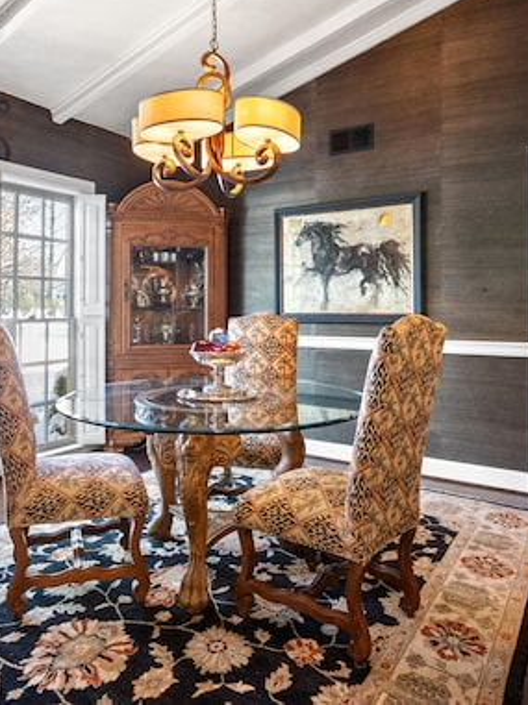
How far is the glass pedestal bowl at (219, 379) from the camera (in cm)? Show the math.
Opposite edges: (178, 394), (252, 395)
Actual size ≈ 33.3 cm
Size in pixels = √((252 − 178)² + (395 − 394)²) = 74 px
Focal length ≈ 560 px
Depth = focal length × actual size ÷ size in pixels = 560 × 33.3 ÷ 74 = 252.0 cm
